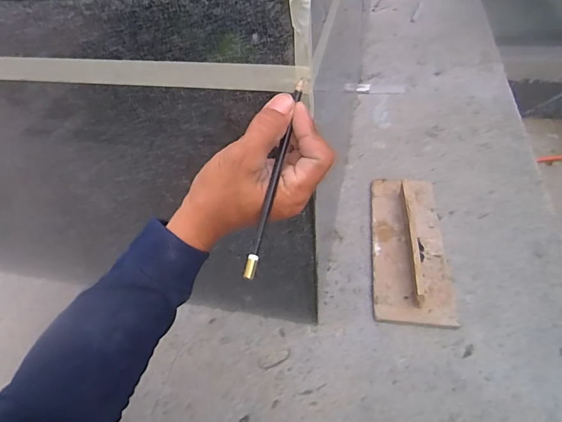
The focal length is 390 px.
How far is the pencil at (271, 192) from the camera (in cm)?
31.1
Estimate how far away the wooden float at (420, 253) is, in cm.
72.0
